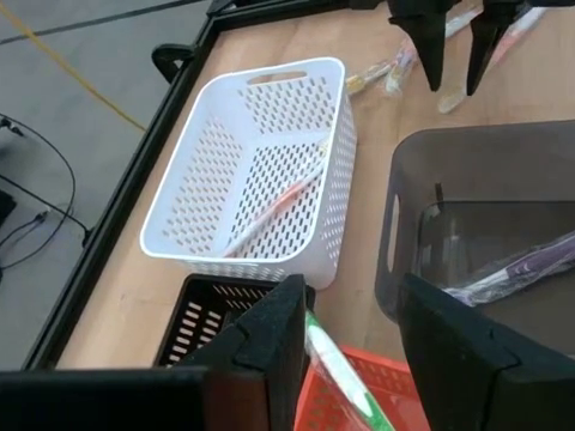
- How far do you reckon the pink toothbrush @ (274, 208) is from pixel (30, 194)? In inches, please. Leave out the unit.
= 89.4
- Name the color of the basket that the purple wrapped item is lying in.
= Dark grey
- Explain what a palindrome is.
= A palindrome is a word or phrase that reads the same forwards and backwards, such as "level".
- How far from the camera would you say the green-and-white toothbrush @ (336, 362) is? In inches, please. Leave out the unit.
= 9.0
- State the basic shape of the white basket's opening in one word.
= Rectangular
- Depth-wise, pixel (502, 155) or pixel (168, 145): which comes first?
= pixel (502, 155)
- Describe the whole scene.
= Several plastic baskets in white, black, dark grey and red-orange sit on a light wooden table, and some of them have slim wrapped items in or above them. Dark gripper fingers reach in from the bottom edge, and another pair of dark fingers is visible at the top near more wrapped items. A grey floor with cables shows on the left.
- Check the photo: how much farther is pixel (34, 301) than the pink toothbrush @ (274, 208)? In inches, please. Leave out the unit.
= 54.8
